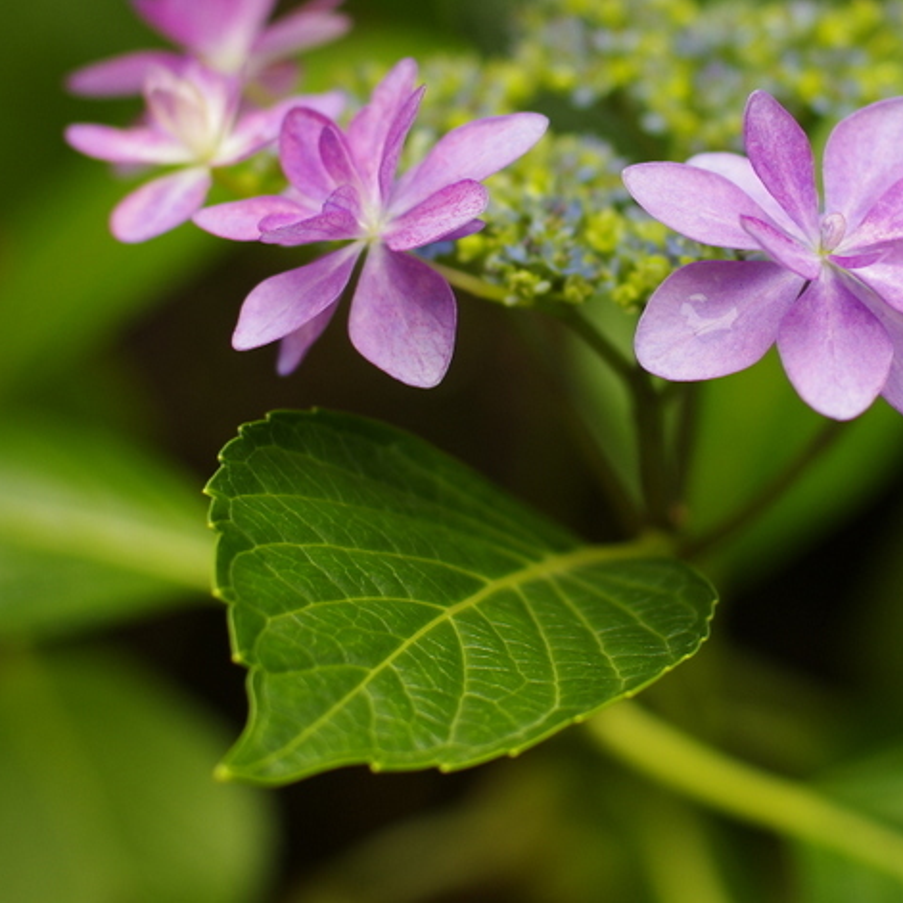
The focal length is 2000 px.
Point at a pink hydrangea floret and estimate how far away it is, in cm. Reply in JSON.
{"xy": [819, 259], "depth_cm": 20.1}
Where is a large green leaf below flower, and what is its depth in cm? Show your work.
Location: (422, 602)
Edges: (217, 560), (685, 658)
Apparent size = √((685 − 217)² + (658 − 560)²) = 478 px
Actual size ≈ 4.9 cm
Distance from the camera = focal length × actual size / apparent size = 2000 × 4.9 / 478 = 20.5 cm
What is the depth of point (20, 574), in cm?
33.8
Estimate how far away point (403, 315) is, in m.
0.207
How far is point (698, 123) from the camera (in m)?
0.250
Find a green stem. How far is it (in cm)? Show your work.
Location: (767, 493)
Edges: (689, 558), (850, 424)
Apparent size = √((850 − 689)² + (558 − 424)²) = 209 px
Actual size ≈ 2.6 cm
Distance from the camera = focal length × actual size / apparent size = 2000 × 2.6 / 209 = 24.9 cm
